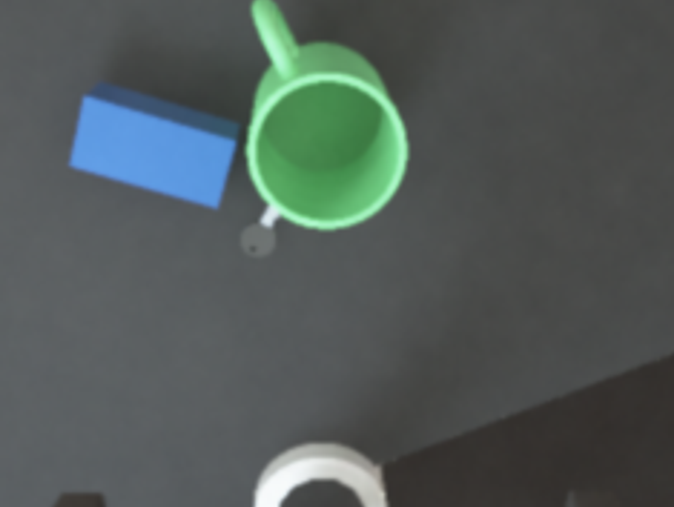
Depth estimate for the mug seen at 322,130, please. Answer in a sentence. I'd estimate 51.2cm.
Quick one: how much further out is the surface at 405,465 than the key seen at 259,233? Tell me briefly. 46.2cm.
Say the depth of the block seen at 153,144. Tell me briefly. Approximately 47.3cm.
